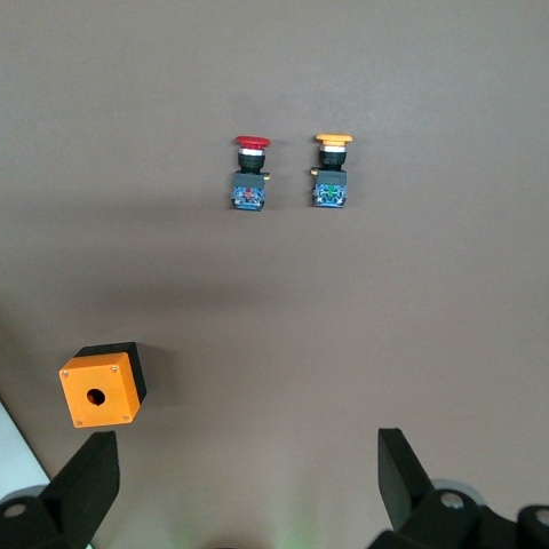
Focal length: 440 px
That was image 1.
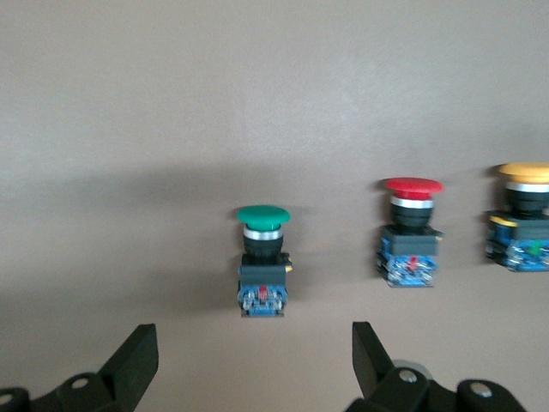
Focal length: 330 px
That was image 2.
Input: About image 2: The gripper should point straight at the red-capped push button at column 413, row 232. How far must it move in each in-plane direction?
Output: Right: 0.109 metres, up: 0.033 metres
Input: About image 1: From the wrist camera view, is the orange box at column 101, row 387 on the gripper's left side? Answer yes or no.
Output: Yes
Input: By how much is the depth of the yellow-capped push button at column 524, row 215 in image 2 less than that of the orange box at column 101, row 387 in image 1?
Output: 0.271 metres
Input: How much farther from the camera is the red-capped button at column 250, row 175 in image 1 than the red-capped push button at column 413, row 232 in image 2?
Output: 0.240 metres
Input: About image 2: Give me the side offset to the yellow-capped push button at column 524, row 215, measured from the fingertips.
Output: Right: 0.191 metres
